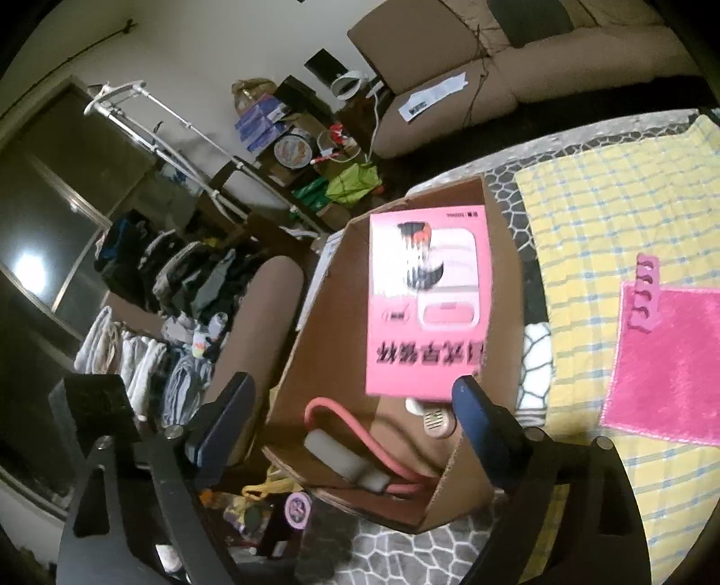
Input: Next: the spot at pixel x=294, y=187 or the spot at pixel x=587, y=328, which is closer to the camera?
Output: The spot at pixel x=587, y=328.
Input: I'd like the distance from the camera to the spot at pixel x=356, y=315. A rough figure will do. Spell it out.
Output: Thirty-four centimetres.
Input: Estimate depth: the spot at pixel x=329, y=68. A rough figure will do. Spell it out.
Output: One hundred twenty-three centimetres.
